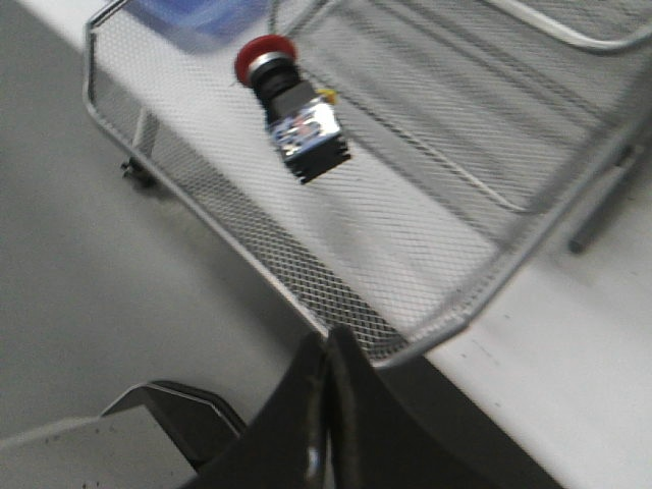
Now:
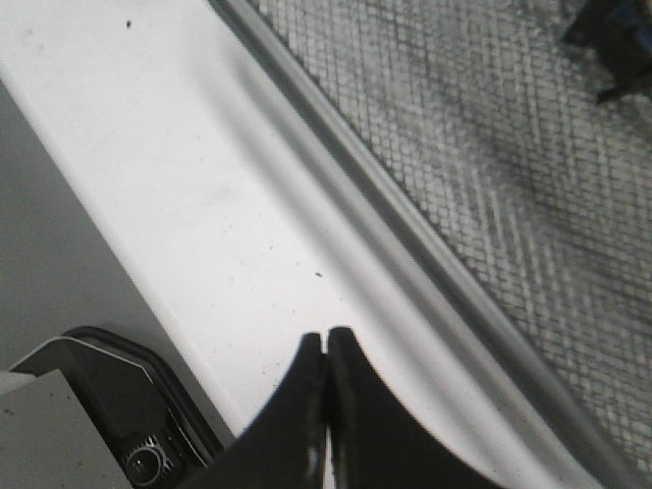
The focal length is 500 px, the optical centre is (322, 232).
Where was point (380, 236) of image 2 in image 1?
[391, 151]
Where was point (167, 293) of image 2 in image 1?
[279, 197]
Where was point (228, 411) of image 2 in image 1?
[322, 247]
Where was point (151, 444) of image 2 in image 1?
hidden
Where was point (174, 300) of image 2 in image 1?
[283, 199]
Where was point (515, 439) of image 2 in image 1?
[481, 235]
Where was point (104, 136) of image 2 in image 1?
[232, 127]
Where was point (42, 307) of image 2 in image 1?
[115, 370]
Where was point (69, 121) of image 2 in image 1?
[212, 123]
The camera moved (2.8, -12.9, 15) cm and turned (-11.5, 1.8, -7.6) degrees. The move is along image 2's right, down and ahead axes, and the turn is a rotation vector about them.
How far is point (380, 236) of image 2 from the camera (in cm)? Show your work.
Match in image 1: (391, 151)
Lens distortion: small
Corrected for the turn = (391, 151) rotated by (11.5, -1.8, 7.6) degrees = (396, 54)
Disparity in y = 54 − 236 = -182 px
Pixels from centre = 54 − 232 = -178 px
Depth = (focal length × move down − pixels from centre × move ahead) ÷ disparity = (500 × (-12.9) − (-178) × 15) ÷ (-182) = (-6450 − (-2670)) ÷ (-182) = -3780 ÷ (-182) = 20.8 cm
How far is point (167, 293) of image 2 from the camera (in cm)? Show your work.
Match in image 1: (279, 197)
Lens distortion: small
Corrected for the turn = (279, 197) rotated by (11.5, -1.8, 7.6) degrees = (273, 87)
Disparity in y = 87 − 293 = -206 px
Pixels from centre = 87 − 232 = -145 px
Depth = (focal length × move down − pixels from centre × move ahead) ÷ disparity = (500 × (-12.9) − (-145) × 15) ÷ (-206) = (-6450 − (-2175)) ÷ (-206) = -4275 ÷ (-206) = 20.8 cm
